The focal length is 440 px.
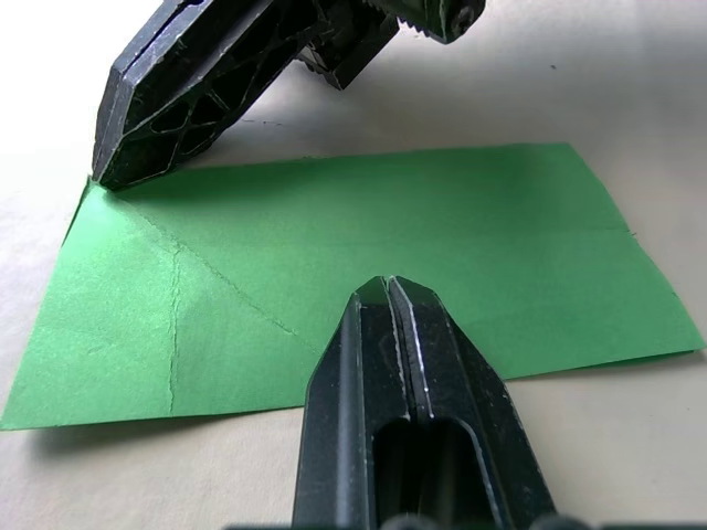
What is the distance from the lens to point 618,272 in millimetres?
106

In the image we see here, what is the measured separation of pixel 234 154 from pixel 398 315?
0.075 m

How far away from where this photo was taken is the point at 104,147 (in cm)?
11.0

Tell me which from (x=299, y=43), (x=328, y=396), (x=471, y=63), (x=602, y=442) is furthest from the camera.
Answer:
(x=471, y=63)

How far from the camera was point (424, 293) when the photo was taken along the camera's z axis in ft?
0.267

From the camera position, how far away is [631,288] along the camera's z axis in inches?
4.08

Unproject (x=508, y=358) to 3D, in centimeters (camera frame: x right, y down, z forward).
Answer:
(3.4, 2.0, 9.4)

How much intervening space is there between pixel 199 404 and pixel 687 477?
0.097 m

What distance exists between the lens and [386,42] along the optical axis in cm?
13.1

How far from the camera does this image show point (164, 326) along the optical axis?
94mm

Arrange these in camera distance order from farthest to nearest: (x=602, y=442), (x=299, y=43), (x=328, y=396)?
1. (x=299, y=43)
2. (x=602, y=442)
3. (x=328, y=396)

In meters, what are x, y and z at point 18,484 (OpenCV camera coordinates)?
(-0.062, 0.040, 0.079)

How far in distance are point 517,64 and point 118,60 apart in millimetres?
132

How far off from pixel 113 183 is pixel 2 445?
65 mm

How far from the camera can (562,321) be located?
100 mm

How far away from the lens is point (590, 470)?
0.277ft

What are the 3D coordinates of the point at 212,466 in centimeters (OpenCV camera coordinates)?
(-2.7, 3.8, 8.1)

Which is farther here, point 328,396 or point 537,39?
point 537,39

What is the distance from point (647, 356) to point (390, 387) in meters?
0.068

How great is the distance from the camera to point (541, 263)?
108 mm

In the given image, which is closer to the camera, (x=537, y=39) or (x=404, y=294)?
(x=404, y=294)

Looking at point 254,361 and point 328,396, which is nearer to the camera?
point 328,396
